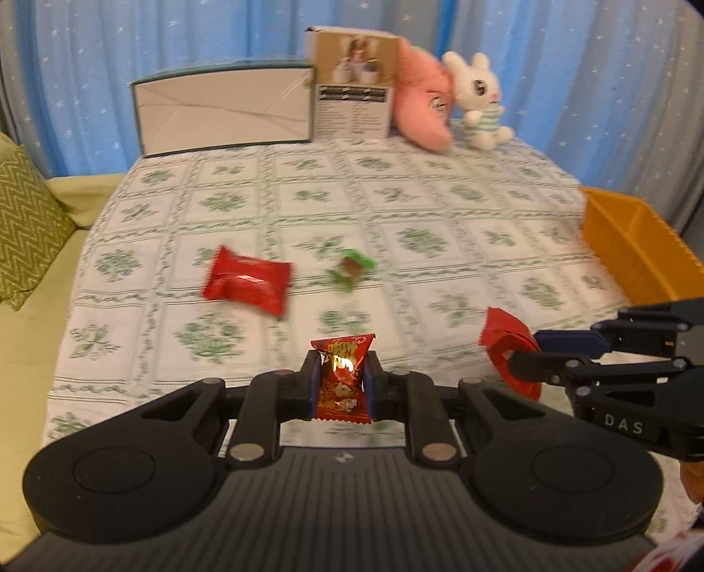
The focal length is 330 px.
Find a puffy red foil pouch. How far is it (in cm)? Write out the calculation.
Pixel: (258, 283)
Edge pixels: (242, 302), (253, 258)
Size in pixels = √((253 − 242)² + (302 − 258)²) = 45 px
Actual size ≈ 3.4 cm
Depth = focal length × actual size ÷ size in pixels = 330 × 3.4 ÷ 45 = 24.9 cm
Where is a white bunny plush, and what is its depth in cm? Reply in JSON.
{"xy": [478, 92], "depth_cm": 47.5}
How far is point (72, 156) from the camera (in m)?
0.793
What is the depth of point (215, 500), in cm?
4.5
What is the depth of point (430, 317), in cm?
26.0
